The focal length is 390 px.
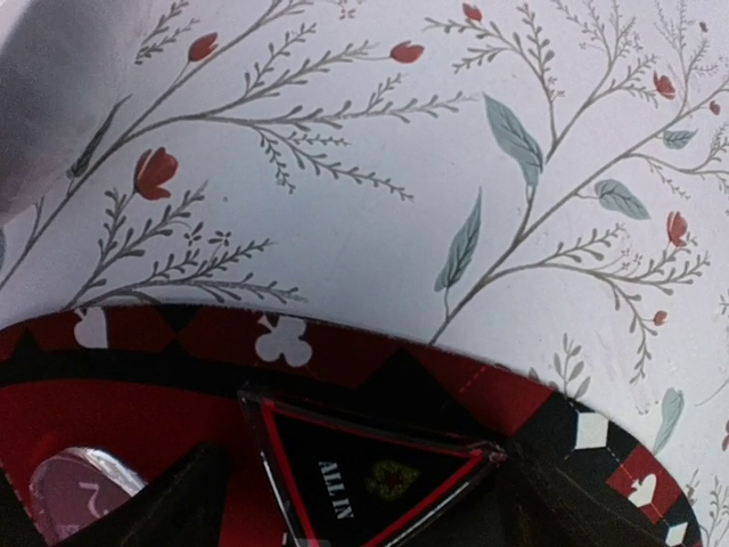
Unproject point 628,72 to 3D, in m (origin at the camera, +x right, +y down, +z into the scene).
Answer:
(0.092, -0.067, 0.100)

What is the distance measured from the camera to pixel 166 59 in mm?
98

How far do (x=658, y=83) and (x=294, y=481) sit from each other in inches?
6.86

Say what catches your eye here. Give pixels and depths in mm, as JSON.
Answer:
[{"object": "red triangular marker", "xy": [365, 479], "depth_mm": 90}, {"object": "round red-and-black mat", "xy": [376, 359], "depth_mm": 95}]

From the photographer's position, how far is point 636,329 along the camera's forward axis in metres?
0.098

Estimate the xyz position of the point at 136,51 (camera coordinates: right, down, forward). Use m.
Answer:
(-0.073, -0.070, 0.098)

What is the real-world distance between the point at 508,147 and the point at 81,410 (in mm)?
150

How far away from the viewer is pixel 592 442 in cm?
9.6

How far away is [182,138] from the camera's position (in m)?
0.098

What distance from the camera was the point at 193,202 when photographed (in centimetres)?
9.8

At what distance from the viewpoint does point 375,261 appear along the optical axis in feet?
0.321

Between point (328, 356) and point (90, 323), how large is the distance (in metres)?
0.071

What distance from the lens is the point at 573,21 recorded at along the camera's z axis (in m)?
0.100

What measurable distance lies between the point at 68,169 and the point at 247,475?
0.356 ft

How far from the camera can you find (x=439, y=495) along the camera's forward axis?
0.296 feet
